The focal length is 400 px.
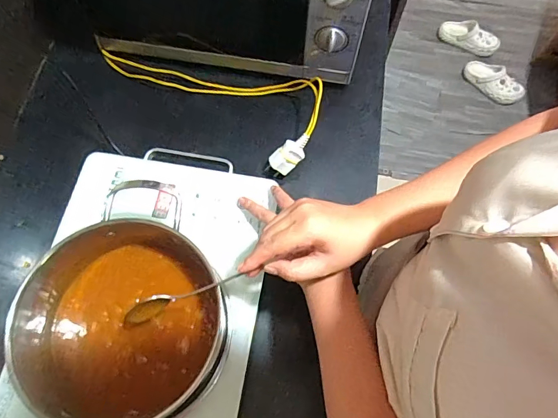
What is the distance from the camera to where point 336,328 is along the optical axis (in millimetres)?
393

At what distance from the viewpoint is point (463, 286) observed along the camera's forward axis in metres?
0.238

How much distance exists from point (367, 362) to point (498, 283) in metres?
0.189

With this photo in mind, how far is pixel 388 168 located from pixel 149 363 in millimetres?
1244

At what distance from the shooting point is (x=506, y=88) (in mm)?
1561

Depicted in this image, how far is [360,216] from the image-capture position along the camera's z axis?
397 millimetres

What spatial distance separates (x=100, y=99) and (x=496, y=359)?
67.5 cm

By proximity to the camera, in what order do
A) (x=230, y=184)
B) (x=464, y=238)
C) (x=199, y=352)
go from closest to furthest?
(x=464, y=238) < (x=199, y=352) < (x=230, y=184)

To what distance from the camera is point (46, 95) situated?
651 mm

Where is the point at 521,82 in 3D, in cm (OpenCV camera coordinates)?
(94.6, -49.5, 155.7)

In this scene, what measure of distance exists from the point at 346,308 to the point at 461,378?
19.3 centimetres

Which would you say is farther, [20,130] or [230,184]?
[20,130]

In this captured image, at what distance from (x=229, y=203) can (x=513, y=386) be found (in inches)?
16.02

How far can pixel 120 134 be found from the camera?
2.168 ft

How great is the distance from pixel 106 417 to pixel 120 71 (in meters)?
0.543

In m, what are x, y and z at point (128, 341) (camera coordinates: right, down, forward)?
(-0.173, 0.153, 0.459)

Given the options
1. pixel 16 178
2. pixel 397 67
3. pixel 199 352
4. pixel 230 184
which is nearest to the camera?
pixel 199 352

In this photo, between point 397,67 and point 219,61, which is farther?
point 397,67

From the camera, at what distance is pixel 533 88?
153.7 cm

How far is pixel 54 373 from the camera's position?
1.406 feet

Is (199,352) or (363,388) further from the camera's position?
(199,352)

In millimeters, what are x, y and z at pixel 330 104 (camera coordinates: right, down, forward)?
(84, -171, 649)

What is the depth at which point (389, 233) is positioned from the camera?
1.304 ft
